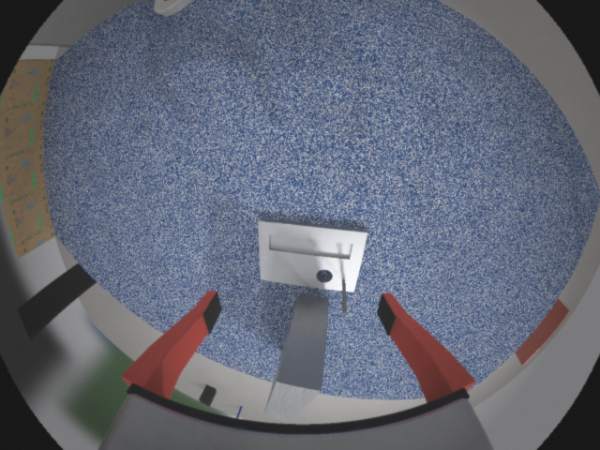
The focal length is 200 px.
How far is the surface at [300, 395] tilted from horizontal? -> roughly 0 degrees
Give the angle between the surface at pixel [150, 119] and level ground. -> roughly 0 degrees
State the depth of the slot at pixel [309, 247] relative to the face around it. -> roughly 0.5cm
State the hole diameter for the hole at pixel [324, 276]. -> roughly 2.1cm
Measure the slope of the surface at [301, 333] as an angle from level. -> roughly 90 degrees
